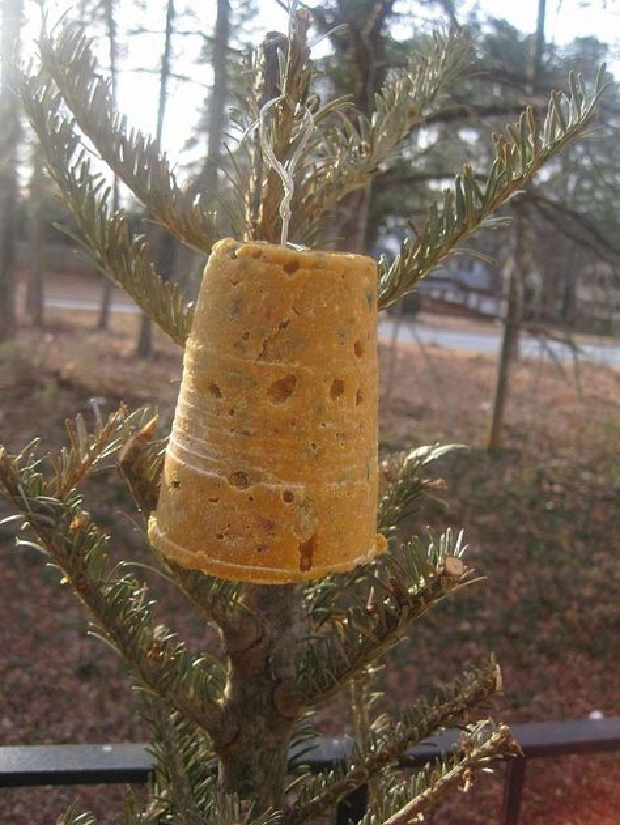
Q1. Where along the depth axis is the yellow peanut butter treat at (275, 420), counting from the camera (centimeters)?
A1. The yellow peanut butter treat at (275, 420) appears at a camera distance of 33.3 cm.

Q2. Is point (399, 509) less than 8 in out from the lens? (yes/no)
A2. No

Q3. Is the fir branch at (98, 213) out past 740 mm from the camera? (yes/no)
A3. No

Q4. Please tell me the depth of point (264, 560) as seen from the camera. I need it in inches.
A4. The estimated depth of point (264, 560) from the camera is 13.2 in.

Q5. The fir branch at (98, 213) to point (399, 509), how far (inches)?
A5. The vector from the fir branch at (98, 213) to point (399, 509) has a length of 5.8 in.

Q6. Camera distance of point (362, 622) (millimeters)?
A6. From where the picture was taken, point (362, 622) is about 367 mm away.

